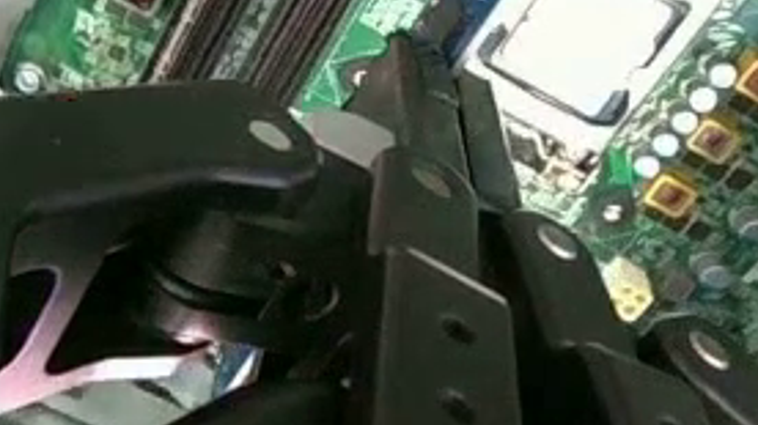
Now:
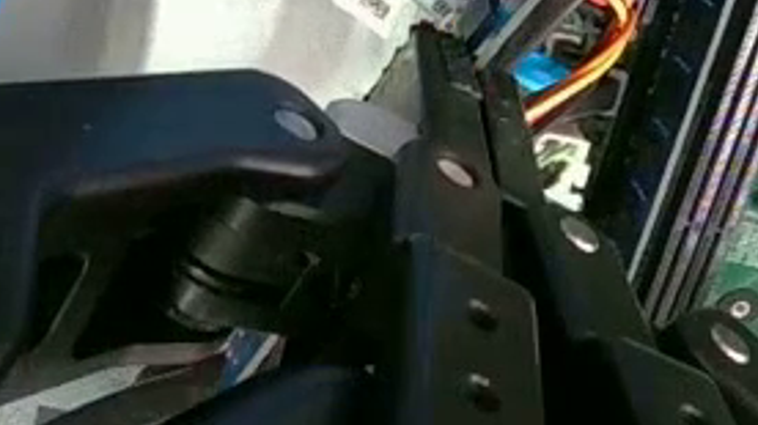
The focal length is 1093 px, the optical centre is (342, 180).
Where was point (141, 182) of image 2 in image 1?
on the gripper
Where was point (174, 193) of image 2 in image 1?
on the gripper
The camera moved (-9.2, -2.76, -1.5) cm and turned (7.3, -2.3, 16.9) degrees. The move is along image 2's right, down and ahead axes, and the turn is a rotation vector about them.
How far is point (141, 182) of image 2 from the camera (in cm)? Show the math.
Same point in image 1: it moves with the camera, so can't triangulate
Depth by eye ≈ 10.0 cm
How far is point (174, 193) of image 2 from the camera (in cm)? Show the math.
Same point in image 1: it moves with the camera, so can't triangulate
Depth by eye ≈ 10.4 cm
